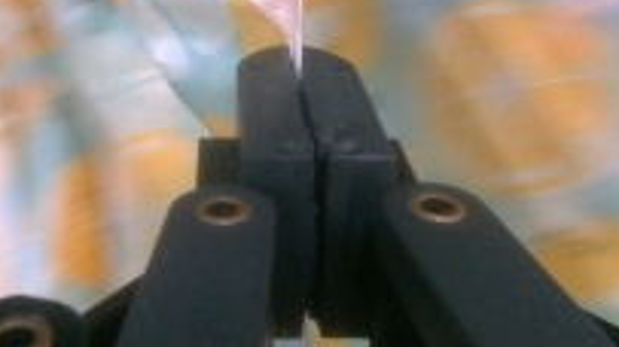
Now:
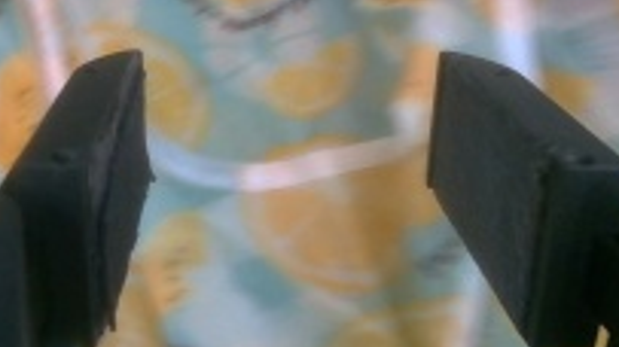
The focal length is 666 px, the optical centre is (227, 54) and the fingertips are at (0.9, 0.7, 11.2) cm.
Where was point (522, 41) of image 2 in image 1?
[583, 187]
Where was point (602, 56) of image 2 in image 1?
out of view
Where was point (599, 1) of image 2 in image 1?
out of view
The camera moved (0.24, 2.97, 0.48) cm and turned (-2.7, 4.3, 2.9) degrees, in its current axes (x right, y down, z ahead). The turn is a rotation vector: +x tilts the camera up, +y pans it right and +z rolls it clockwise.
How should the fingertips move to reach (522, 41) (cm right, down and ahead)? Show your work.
Same point in image 1: (583, 187)
Lens distortion: small
Corrected for the turn = (583, 187) rotated by (2.7, -4.3, -2.9) degrees = (524, 134)
Disparity in y = 134 - 41 = 93 px
Pixels from centre = 134 - 54 = 80 px
Depth = (focal length * move down - pixels from centre * move ahead) / disparity = (666 * 2.97 - 80 * 0.48) / 93 = (1978.02 - 38.4) / 93 = 1939.62 / 93 = 20.9 cm
Right of the camera = (x - centre x) * depth / focal length = (522 - 227) * 20.9 / 666 = 9.3 cm
Down from the camera = (y - centre y) * depth / focal length = (41 - 54) * 20.9 / 666 = -0.4 cm
Offset = (right, down, depth) - fingertips = (9.3, -0.4, 20.9) - (0.9, 0.7, 11.2) = (8.4, -1.1, 9.7) cm
Between the fingers? no
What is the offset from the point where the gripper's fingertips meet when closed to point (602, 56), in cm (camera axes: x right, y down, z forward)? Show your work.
Same point in image 1: out of view, so can't triangulate
Depth by eye ≈ 19.4 cm
Right of the camera = (x - centre x) * depth / focal length = (602 - 227) * 19.4 / 666 = 10.9 cm
Down from the camera = (y - centre y) * depth / focal length = (56 - 54) * 19.4 / 666 = 0.1 cm
Offset = (right, down, depth) - fingertips = (10.9, 0.1, 19.4) - (0.9, 0.7, 11.2) = (10.0, -0.6, 8.2) cm
Between the fingers? no
